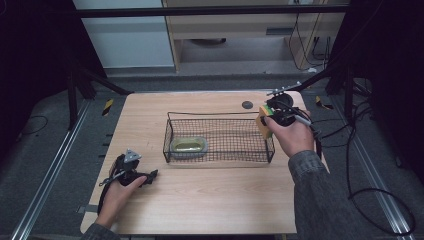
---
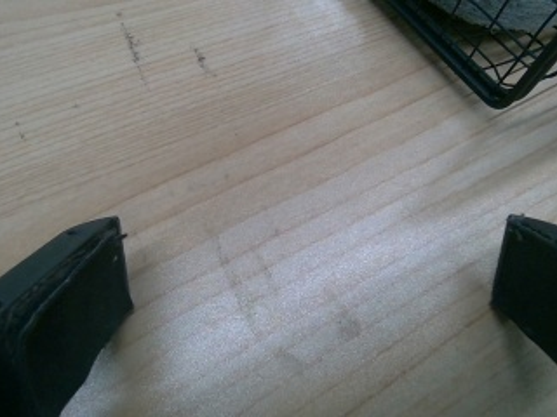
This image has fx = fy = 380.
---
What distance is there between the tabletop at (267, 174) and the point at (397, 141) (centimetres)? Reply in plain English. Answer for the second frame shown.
4.2 cm

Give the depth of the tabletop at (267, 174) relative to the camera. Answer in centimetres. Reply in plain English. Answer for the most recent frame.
That's 11.3 cm.

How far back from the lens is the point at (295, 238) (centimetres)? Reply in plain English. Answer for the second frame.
It's 10.4 cm away.

